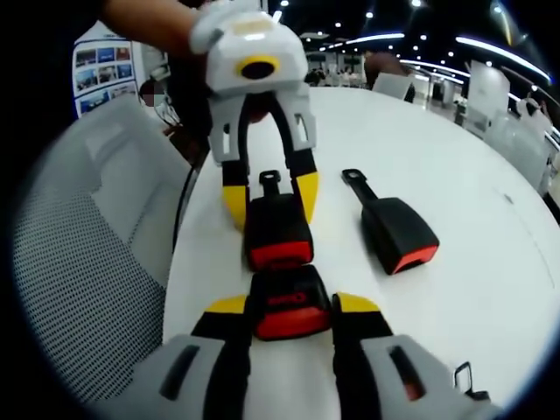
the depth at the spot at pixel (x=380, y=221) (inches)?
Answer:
It's roughly 5.4 in from the lens.
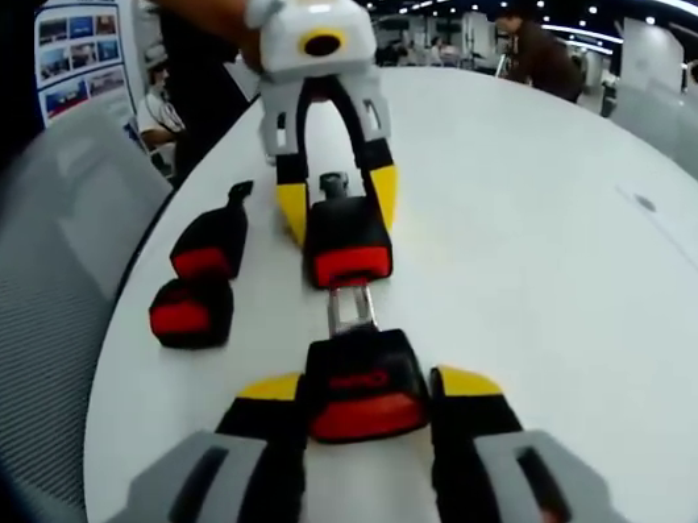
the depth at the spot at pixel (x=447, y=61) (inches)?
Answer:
It's roughly 153.1 in from the lens.
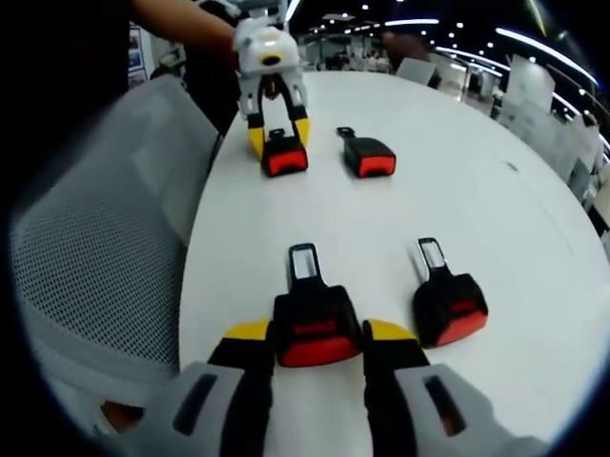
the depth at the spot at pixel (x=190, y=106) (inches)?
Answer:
It's roughly 11.0 in from the lens.
